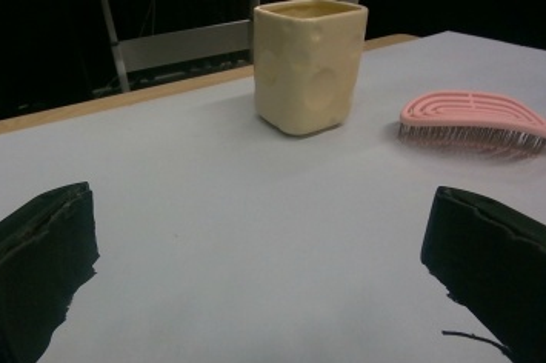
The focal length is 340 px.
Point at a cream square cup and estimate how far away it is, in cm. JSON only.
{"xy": [309, 33], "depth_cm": 27.1}
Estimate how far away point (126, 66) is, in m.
1.642
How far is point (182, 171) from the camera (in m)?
0.300
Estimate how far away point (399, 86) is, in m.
0.427
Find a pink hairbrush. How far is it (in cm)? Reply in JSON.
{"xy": [485, 120], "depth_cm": 27.6}
